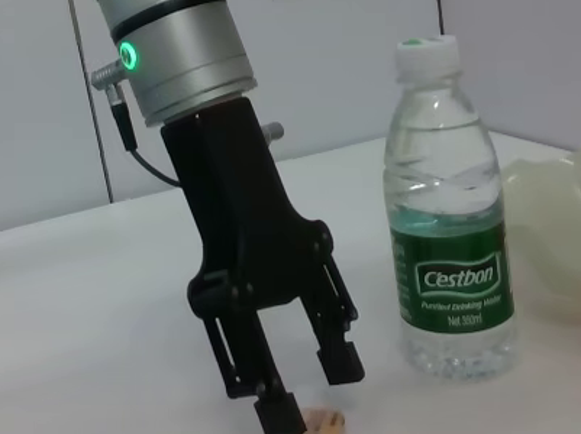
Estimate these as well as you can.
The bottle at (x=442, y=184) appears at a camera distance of 446 millimetres.
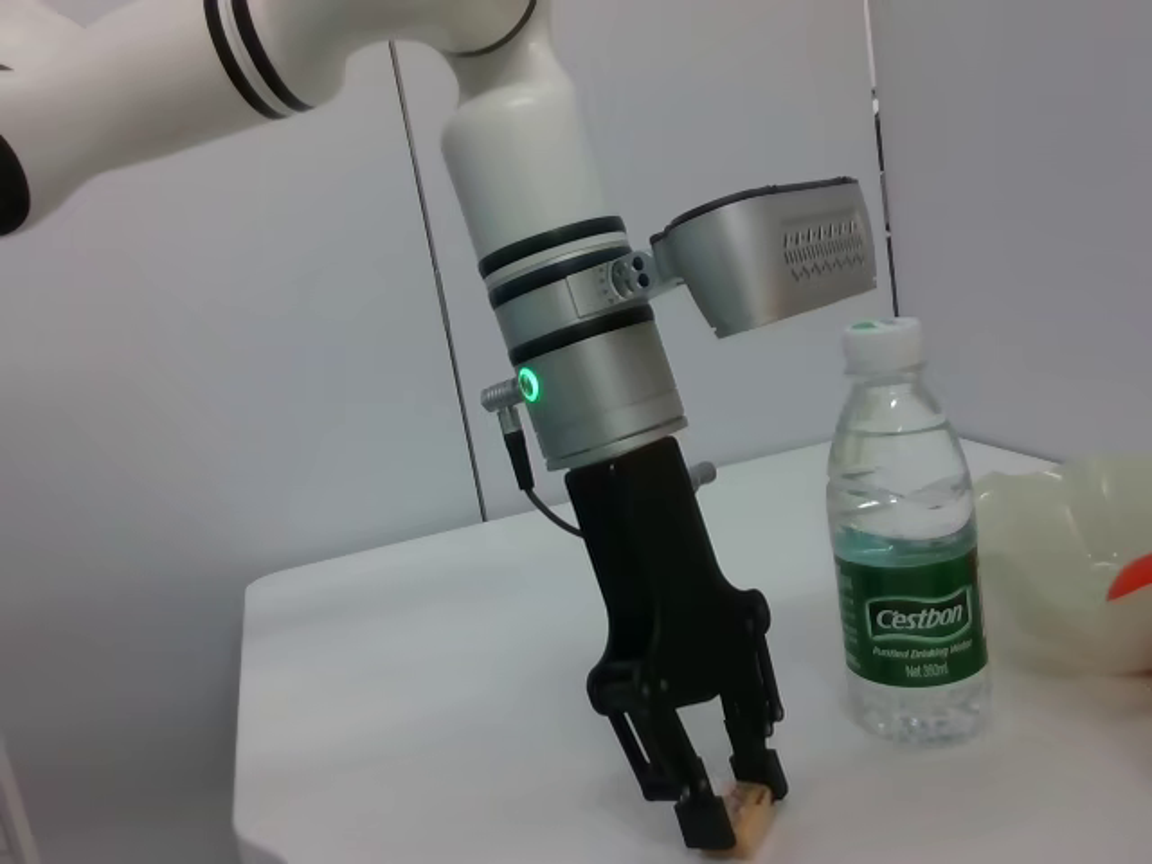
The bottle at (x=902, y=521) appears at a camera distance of 448 millimetres.
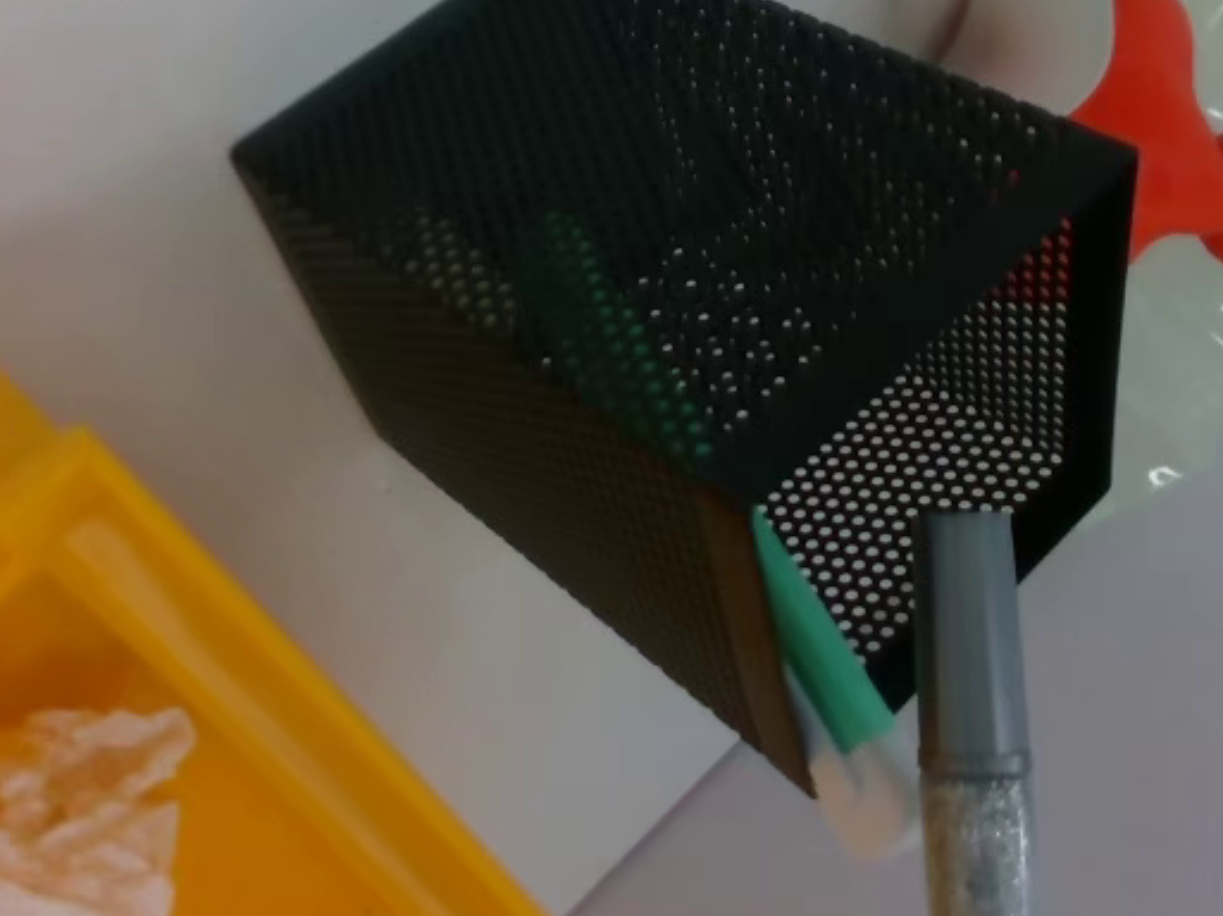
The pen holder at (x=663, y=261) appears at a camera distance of 183 millimetres.
